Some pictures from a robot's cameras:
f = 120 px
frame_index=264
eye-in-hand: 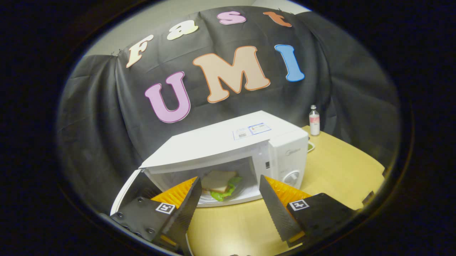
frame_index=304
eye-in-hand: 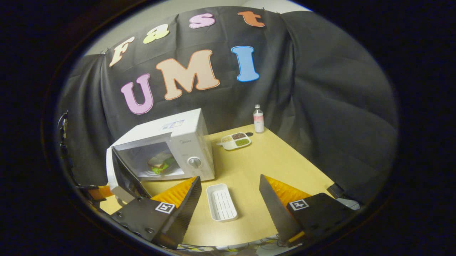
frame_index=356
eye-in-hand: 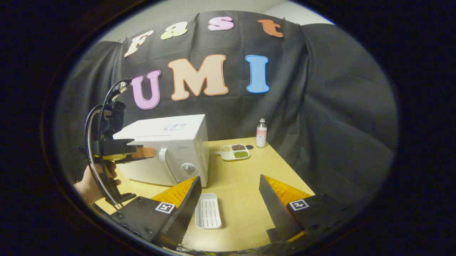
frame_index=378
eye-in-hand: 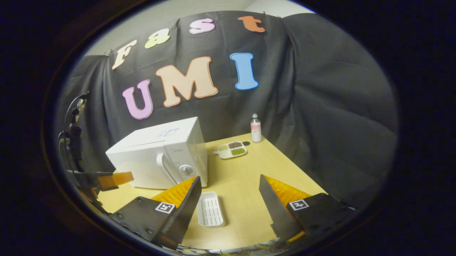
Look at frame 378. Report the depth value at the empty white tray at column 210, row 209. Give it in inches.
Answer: 11.0
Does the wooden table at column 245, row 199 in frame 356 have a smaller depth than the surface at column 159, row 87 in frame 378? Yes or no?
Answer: Yes.
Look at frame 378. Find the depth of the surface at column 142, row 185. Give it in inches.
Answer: 14.5
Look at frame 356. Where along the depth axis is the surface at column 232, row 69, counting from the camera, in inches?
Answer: 22.5
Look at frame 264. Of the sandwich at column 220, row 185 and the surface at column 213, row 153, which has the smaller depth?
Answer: surface at column 213, row 153
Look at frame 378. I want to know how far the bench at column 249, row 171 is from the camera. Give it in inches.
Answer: 17.8
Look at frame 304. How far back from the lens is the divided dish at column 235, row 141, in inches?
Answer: 24.6
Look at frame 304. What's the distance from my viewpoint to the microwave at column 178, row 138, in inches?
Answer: 12.1
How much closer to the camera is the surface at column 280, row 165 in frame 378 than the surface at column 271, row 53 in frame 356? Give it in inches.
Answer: 4.0
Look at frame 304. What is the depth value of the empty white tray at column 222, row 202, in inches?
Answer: 11.6
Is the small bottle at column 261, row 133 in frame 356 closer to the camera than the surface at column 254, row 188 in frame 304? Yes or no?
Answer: No.
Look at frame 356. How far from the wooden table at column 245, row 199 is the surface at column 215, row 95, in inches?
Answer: 23.7
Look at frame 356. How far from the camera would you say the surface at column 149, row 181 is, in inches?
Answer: 14.4
